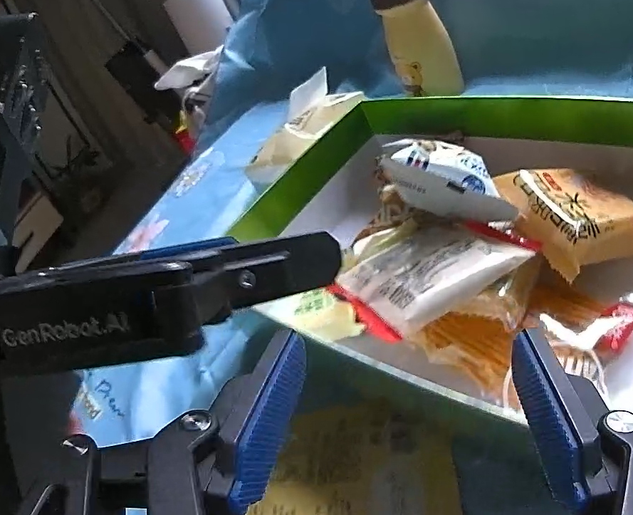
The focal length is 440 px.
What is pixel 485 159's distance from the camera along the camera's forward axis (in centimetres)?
29.6

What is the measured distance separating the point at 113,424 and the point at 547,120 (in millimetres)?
403

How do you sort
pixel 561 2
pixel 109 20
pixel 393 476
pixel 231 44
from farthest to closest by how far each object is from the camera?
pixel 109 20 > pixel 231 44 > pixel 561 2 > pixel 393 476

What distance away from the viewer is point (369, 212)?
1.174 feet

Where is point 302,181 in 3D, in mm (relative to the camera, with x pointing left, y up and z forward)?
(11, 58, 334)

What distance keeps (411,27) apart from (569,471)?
0.426 meters

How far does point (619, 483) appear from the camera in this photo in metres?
0.056

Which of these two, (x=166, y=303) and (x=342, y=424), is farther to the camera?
(x=342, y=424)

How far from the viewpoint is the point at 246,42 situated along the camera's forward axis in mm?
741

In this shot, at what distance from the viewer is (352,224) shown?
358 millimetres

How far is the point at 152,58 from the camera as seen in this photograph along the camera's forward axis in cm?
129.4

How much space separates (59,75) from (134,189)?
854 mm

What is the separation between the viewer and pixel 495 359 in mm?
197

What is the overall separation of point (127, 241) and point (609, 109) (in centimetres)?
56.2

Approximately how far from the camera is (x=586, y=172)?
0.765ft

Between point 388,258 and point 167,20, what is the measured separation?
59.70 inches

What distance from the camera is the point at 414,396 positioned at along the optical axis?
0.167m

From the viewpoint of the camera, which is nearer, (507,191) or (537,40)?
(507,191)

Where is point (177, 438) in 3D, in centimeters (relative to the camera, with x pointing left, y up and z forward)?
(2.9, -3.6, 8.0)

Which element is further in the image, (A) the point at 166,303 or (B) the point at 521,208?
(B) the point at 521,208

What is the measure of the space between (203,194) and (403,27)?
30.7 centimetres

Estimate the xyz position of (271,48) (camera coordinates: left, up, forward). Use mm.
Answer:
(92, 362, 715)

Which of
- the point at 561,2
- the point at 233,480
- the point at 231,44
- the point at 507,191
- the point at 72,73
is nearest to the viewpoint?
the point at 233,480
